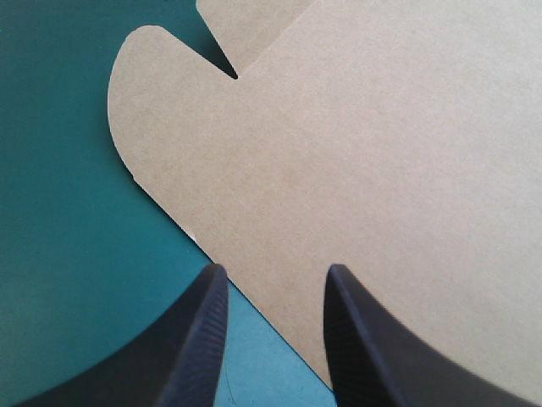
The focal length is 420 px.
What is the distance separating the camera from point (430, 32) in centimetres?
28.7

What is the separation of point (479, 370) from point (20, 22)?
445 millimetres

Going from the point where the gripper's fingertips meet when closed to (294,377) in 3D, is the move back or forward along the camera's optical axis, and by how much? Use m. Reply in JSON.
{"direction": "forward", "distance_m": 0.102}

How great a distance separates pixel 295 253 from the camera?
0.255 metres

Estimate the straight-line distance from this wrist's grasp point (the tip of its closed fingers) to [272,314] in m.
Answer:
0.123

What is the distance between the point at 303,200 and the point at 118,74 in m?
0.177

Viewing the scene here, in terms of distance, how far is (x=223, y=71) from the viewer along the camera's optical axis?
13.44 inches

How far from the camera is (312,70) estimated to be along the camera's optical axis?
301mm

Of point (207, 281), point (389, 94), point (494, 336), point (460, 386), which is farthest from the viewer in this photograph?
point (389, 94)

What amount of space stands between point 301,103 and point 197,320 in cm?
22.6

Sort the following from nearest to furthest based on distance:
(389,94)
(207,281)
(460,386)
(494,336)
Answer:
(460,386) → (207,281) → (494,336) → (389,94)

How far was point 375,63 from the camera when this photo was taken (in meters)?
0.292

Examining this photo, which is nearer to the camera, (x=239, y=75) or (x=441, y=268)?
(x=441, y=268)

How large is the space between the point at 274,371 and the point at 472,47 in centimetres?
23.8

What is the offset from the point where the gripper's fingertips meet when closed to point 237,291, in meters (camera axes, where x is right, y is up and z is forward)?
(-0.021, -0.031, 0.126)

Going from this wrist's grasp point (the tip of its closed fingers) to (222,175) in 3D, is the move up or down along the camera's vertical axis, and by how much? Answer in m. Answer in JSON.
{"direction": "up", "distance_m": 0.038}

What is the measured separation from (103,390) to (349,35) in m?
0.289

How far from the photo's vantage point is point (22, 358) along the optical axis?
0.236m

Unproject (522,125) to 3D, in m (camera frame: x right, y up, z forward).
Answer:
(0.153, 0.035, 0.256)

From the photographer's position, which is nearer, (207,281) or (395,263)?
(207,281)

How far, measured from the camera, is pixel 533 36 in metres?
0.273

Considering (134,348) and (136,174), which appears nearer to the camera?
(134,348)

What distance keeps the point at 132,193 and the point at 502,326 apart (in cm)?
23.8

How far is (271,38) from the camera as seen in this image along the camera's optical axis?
0.318 meters

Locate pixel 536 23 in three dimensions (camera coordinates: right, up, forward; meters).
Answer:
(0.175, 0.105, 0.277)

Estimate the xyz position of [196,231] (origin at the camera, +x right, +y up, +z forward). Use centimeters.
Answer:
(-4.6, -3.0, 26.4)

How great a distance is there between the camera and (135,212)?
0.281 m
